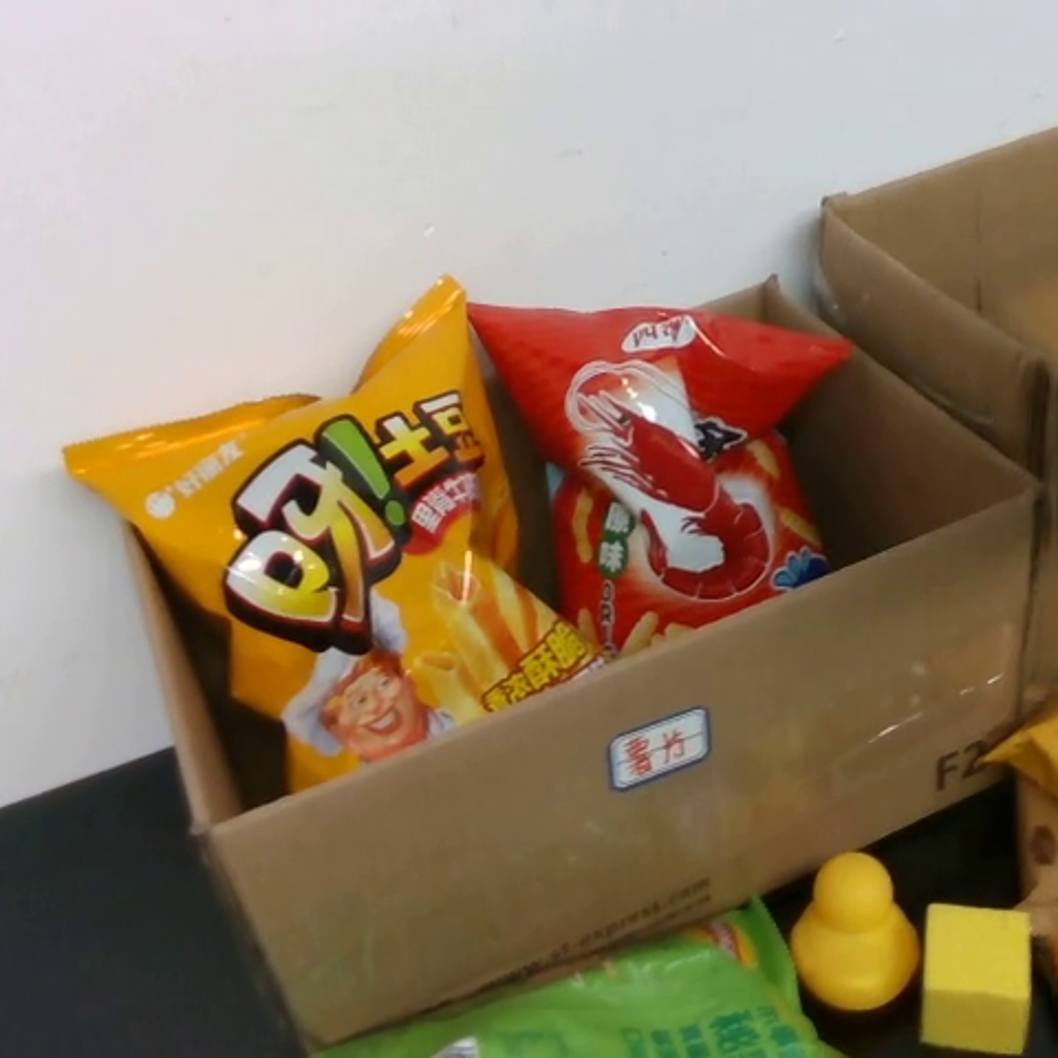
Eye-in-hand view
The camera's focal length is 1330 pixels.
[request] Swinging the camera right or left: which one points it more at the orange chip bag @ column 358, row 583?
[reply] Left
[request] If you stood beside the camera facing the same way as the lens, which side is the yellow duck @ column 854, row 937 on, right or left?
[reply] Right
